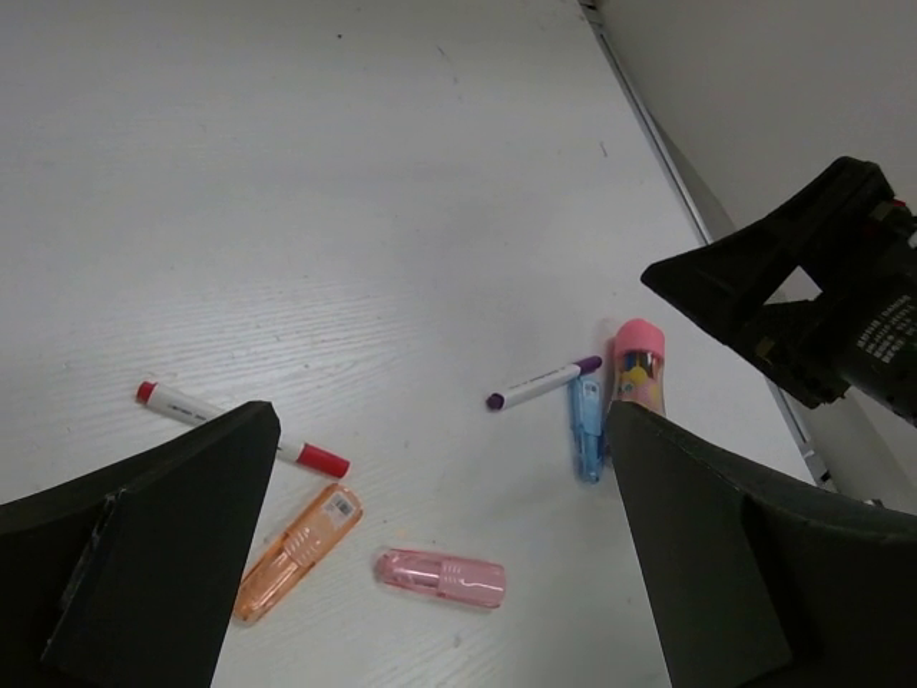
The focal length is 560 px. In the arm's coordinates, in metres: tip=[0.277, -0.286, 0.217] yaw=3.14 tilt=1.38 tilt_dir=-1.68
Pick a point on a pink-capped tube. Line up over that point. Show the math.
Pink-capped tube: at (447, 576)
Spot straight below the gripper: (269, 525)
Offset right in the picture ≈ 0.109 m
Offset up in the picture ≈ -0.024 m
Picture right, in the arm's axes = (cos(yaw), sin(yaw)) = (cos(3.14), sin(3.14)) = (-1.000, 0.002)
Picture up, in the arm's axes = (-sin(yaw), cos(yaw)) = (-0.002, -1.000)
Move = offset right × picture right + offset up × picture up = 0.109 × (-1.000, 0.002) + (-0.024) × (-0.002, -1.000) = (-0.109, 0.024) m
New position = tip + move = (0.277, -0.286) + (-0.109, 0.024) = (0.168, -0.262) m
Distance to move = √((-0.109)² + 0.024²) = 0.112 m
Lined up before the move (within 0.02 m)? 0.112 ≥ 0.02, so no
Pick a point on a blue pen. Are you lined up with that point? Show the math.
Blue pen: at (583, 387)
Spot straight below the gripper: (269, 525)
Offset right in the picture ≈ 0.228 m
Offset up in the picture ≈ 0.122 m
Picture right, in the arm's axes = (cos(yaw), sin(yaw)) = (cos(3.14), sin(3.14)) = (-1.000, 0.002)
Picture up, in the arm's axes = (-sin(yaw), cos(yaw)) = (-0.002, -1.000)
Move = offset right × picture right + offset up × picture up = 0.228 × (-1.000, 0.002) + 0.122 × (-0.002, -1.000) = (-0.228, -0.122) m
New position = tip + move = (0.277, -0.286) + (-0.228, -0.122) = (0.049, -0.408) m
Distance to move = √((-0.228)² + (-0.122)²) = 0.259 m
Lined up (within 0.02 m)? 0.259 ≥ 0.02, so no
